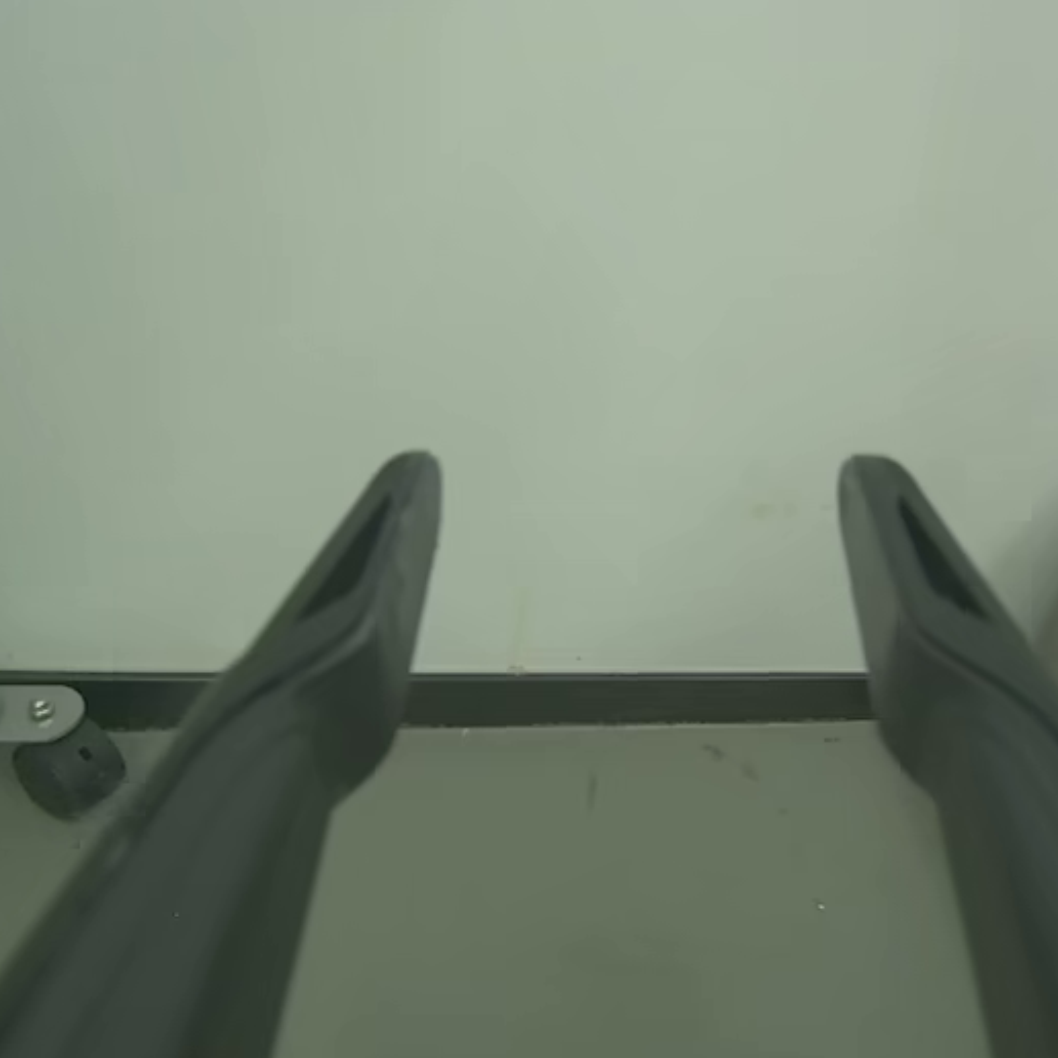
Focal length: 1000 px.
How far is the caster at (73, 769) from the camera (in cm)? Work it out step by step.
True span ~ 6.2 cm
Edges: (24, 790), (119, 751)
Span in the image = sqrt((119 - 24)**2 + (790 - 751)**2) = 103 px
Depth = focal length * true span / span in the image = 1000 * 6.2 / 103 = 60.2 cm
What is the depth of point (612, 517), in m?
0.677
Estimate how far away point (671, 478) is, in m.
0.668
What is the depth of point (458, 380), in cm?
60.1
